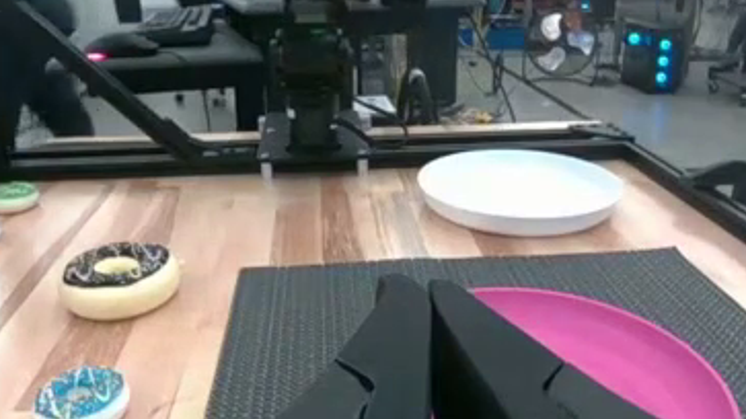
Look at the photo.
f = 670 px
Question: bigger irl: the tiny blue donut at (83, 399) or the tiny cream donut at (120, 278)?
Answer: the tiny cream donut

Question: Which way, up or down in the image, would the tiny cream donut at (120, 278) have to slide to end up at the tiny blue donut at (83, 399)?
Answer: down

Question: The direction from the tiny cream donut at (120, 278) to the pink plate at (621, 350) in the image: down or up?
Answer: down

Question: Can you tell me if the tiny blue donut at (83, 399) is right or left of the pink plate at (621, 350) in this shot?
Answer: left

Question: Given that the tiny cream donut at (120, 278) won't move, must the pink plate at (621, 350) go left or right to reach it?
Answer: left

